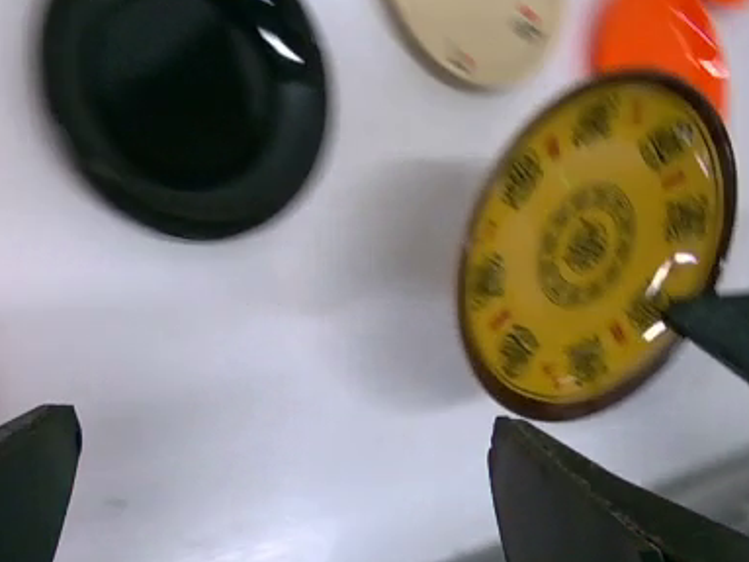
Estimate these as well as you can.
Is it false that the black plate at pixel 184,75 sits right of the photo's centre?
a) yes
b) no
a

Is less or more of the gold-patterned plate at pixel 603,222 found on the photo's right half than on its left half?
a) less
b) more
b

